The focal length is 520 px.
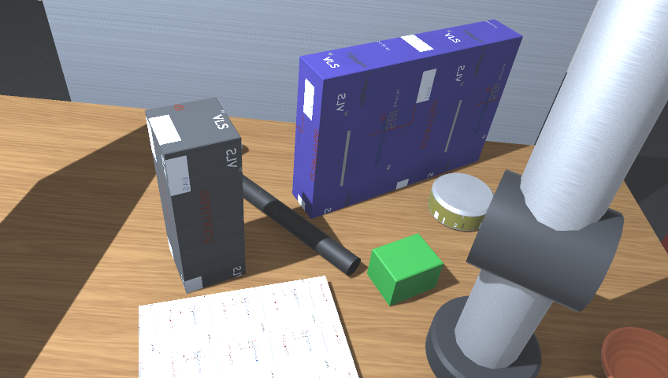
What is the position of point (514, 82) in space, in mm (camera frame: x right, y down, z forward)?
(373, -220, 1063)

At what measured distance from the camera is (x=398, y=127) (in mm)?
647

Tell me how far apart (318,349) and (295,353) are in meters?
0.024

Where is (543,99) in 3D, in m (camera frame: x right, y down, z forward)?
(0.442, -0.189, 1.089)

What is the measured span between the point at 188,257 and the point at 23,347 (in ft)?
0.585

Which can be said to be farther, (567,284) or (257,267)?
(257,267)

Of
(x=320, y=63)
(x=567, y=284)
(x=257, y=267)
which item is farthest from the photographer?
(x=257, y=267)

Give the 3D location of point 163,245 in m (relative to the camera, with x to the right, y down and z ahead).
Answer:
(-0.204, 0.067, 0.617)

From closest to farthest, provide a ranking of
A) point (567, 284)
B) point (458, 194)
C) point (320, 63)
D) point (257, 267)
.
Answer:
point (567, 284)
point (320, 63)
point (257, 267)
point (458, 194)

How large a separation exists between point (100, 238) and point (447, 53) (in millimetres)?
467

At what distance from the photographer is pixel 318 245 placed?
2.011 feet

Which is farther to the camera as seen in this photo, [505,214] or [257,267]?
[257,267]

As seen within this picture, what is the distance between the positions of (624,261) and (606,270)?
0.354 metres

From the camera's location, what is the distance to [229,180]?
1.615 ft

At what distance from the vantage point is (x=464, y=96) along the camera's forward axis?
0.677m

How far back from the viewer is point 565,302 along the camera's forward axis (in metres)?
0.395

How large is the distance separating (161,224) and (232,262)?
129 mm

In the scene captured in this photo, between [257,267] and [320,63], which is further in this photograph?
[257,267]

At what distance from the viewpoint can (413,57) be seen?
23.20 inches

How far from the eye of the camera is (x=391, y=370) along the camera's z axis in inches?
20.62

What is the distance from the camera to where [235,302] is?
552mm

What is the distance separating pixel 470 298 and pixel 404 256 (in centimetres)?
11.0

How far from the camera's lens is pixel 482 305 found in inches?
18.10
